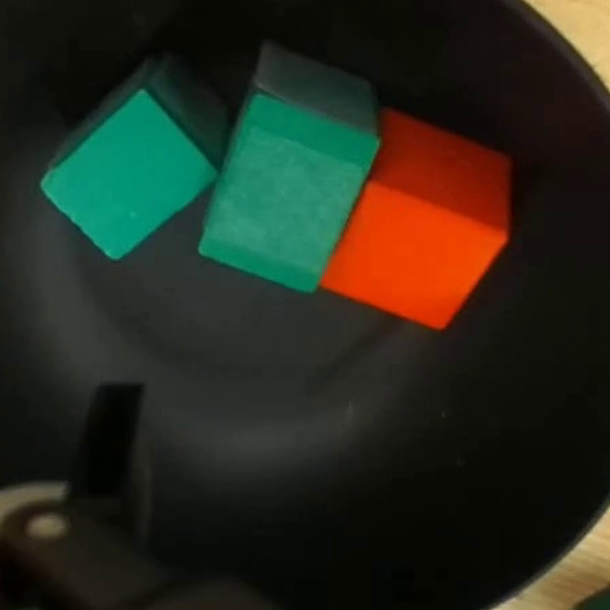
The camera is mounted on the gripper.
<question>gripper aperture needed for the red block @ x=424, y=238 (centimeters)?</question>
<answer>3.1 cm</answer>
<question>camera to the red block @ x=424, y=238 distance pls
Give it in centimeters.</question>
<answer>20.6 cm</answer>
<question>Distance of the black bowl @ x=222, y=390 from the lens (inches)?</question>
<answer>10.5 in</answer>
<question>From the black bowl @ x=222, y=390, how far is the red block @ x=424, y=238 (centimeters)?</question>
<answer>8.3 cm</answer>
